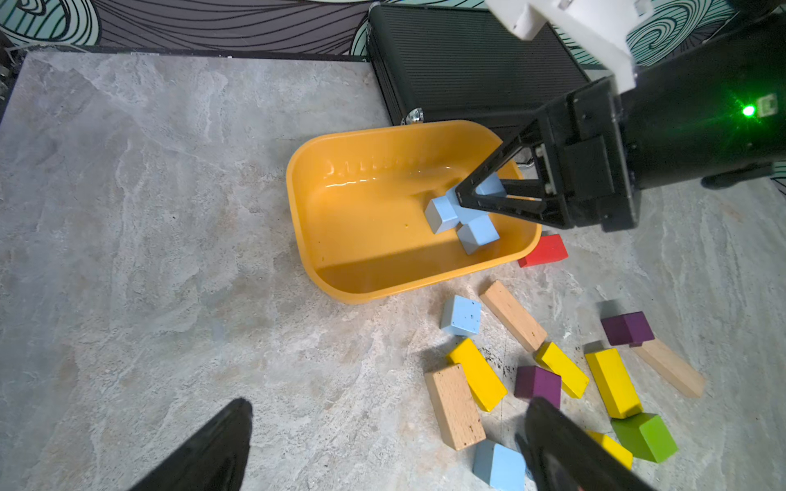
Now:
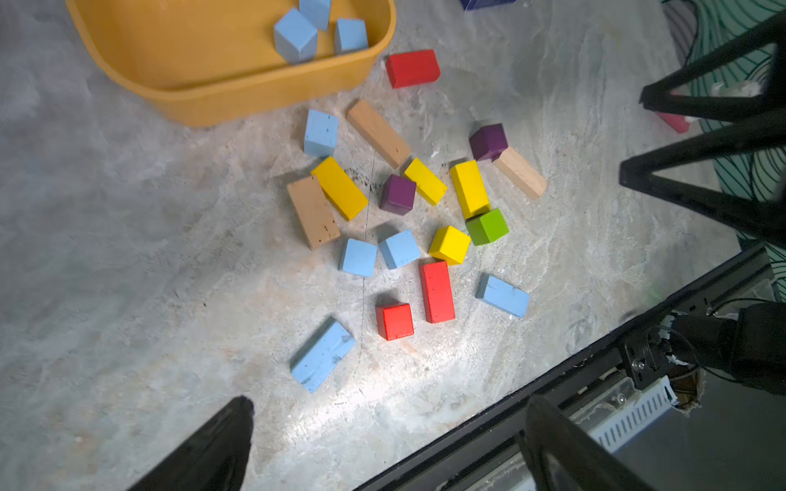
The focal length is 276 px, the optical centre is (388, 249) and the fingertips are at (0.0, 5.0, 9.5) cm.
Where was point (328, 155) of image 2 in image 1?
[466, 336]
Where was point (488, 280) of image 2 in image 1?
out of view
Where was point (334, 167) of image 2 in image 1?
[472, 350]
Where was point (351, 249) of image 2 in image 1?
[498, 462]
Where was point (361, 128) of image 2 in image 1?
[495, 308]
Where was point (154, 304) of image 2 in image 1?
out of view
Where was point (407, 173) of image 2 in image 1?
[546, 360]
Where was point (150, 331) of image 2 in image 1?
out of view
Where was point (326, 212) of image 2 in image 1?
[471, 408]
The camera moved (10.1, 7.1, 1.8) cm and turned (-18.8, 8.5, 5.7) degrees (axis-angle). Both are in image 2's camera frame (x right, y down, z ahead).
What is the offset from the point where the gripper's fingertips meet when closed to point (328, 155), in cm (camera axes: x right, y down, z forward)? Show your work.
Same point in image 1: (466, 336)
Lens distortion: small
Corrected for the turn = (466, 336) rotated by (18.8, -8.5, -5.7) degrees = (424, 236)
Shift in x = 424 - 328 = 96 px
Pixels from centre = 424 - 388 = 36 px
Depth = (focal length * move right - pixels from centre * move ahead) / shift = (276 * 10.1 - 36 * 1.8) / 96 = (2787.6 - 64.8) / 96 = 2722.8 / 96 = 28.4 cm
Right of the camera: about -6.1 cm
Down from the camera: about -9.0 cm
Offset = (right, down, depth) - fingertips = (-6.1, -9.0, 28.4) - (0.0, 5.0, 9.5) = (-6.1, -14.0, 18.9) cm
Would closing now pinch that exact spot? no
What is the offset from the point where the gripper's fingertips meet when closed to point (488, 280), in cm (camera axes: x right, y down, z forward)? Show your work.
Same point in image 1: out of view, so can't triangulate
Depth by eye: about 32.0 cm
Right of the camera: about 11.6 cm
Down from the camera: about 3.3 cm
Offset = (right, down, depth) - fingertips = (11.6, 3.3, 32.0) - (0.0, 5.0, 9.5) = (11.6, -1.7, 22.5) cm
Would closing now pinch that exact spot? no
